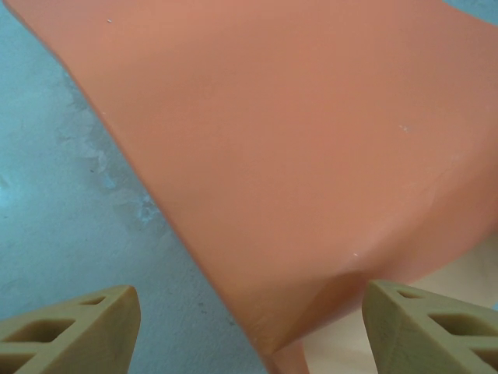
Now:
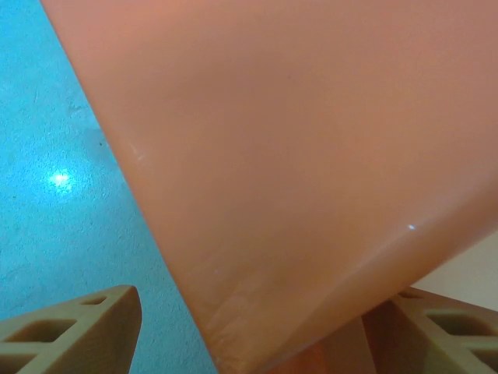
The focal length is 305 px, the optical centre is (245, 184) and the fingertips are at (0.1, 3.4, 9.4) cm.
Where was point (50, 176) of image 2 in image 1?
[42, 198]
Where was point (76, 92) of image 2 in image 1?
[65, 123]
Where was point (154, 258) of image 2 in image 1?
[146, 267]
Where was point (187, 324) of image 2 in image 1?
[179, 321]
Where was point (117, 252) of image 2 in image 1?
[111, 264]
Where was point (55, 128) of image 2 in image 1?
[45, 154]
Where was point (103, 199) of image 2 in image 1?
[97, 219]
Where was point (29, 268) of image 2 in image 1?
[25, 280]
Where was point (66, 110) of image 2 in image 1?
[56, 139]
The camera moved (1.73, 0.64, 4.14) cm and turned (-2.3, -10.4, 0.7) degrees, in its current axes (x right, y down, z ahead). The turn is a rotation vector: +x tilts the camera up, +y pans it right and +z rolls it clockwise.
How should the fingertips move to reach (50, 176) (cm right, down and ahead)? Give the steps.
In image 1: (42, 198)
Lens distortion: small
With the camera's turn undone = (42, 198) rotated by (2.3, 10.4, -0.7) degrees = (114, 187)
Parallax in x = 114 - 50 = 64 px
Pixels from centre = 114 - 245 = -131 px
Depth = (focal length * move right - pixels from centre * move ahead) / parallax = (305 * 1.73 - (-131) * 4.14) / 64 = (527.65 - (-542.34)) / 64 = 1069.99 / 64 = 16.7 cm
Right of the camera: about -10.9 cm
Down from the camera: about -0.5 cm
Offset = (right, down, depth) - fingertips = (-10.9, -0.5, 16.7) - (0.1, 3.4, 9.4) = (-11.0, -3.9, 7.3) cm
Between the fingers? no
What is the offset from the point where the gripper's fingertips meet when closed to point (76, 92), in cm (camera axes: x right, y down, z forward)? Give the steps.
In image 1: (65, 123)
Lens distortion: small
With the camera's turn undone = (65, 123) rotated by (2.3, 10.4, -0.7) degrees = (131, 118)
Parallax in x = 131 - 76 = 55 px
Pixels from centre = 131 - 245 = -114 px
Depth = (focal length * move right - pixels from centre * move ahead) / parallax = (305 * 1.73 - (-114) * 4.14) / 55 = (527.65 - (-471.96)) / 55 = 999.61 / 55 = 18.2 cm
Right of the camera: about -10.2 cm
Down from the camera: about -5.6 cm
Offset = (right, down, depth) - fingertips = (-10.2, -5.6, 18.2) - (0.1, 3.4, 9.4) = (-10.3, -9.0, 8.8) cm
Between the fingers? no
